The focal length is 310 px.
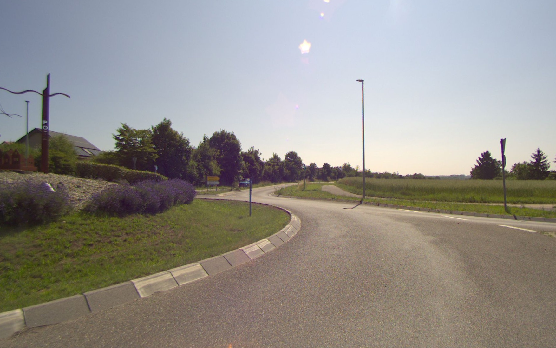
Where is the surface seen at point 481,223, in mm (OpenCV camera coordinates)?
(6842, 1599, 10541)

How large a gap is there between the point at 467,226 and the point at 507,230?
103 cm

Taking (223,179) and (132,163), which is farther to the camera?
(223,179)

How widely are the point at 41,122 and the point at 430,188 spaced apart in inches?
1054

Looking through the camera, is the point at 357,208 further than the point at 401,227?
Yes

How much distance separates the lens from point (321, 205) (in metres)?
16.5

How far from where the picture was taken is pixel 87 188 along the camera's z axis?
30.2 ft

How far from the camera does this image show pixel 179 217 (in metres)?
8.63

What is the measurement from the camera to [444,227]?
9357 mm

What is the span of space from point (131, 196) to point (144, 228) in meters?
1.11

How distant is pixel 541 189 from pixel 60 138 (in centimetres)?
4935

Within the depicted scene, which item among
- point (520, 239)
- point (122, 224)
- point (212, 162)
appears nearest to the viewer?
point (122, 224)

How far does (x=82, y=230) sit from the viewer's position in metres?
6.12

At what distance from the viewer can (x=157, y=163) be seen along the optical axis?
40775 mm

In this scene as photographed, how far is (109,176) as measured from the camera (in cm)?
1220

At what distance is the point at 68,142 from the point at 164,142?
11.4 metres

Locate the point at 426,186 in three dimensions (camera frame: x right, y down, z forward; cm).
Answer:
(1277, 106, 2701)

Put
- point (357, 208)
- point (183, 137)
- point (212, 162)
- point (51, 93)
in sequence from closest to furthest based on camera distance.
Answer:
point (51, 93) < point (357, 208) < point (183, 137) < point (212, 162)

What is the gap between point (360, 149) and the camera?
21909 mm

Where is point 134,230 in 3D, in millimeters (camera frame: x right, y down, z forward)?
(-3119, 1167, 6790)

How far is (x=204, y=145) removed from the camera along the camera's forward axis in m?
52.4

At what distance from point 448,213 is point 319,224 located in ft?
28.9

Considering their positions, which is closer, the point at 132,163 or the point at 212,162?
the point at 132,163
